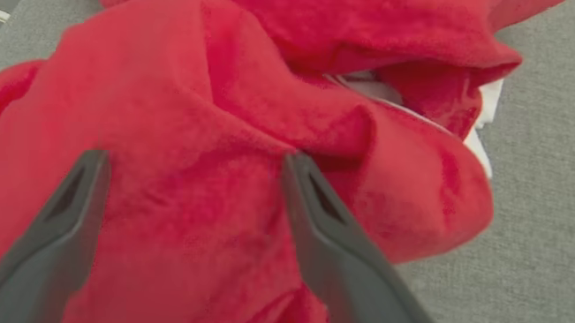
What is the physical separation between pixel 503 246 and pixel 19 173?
18.3 cm

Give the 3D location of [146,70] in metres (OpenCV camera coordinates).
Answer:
(-0.037, -0.024, 0.109)

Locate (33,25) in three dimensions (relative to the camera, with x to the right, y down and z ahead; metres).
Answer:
(-0.143, -0.078, 0.217)

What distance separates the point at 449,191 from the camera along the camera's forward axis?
12.7 centimetres

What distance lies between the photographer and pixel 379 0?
5.37 inches

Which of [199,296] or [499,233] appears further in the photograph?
[499,233]

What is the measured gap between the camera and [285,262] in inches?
4.34

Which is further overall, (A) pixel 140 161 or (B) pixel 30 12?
(B) pixel 30 12

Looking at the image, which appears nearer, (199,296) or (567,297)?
(199,296)

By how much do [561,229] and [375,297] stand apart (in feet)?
0.531

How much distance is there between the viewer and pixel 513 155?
216 millimetres

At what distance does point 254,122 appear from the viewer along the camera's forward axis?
11.1 cm

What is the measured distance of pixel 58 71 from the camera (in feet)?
0.394

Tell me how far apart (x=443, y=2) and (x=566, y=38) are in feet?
0.500

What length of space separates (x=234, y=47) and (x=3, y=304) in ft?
0.294

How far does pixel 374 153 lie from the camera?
0.110 meters

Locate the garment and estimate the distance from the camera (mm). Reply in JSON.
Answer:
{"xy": [235, 61], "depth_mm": 121}

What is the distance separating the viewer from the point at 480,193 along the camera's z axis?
132mm
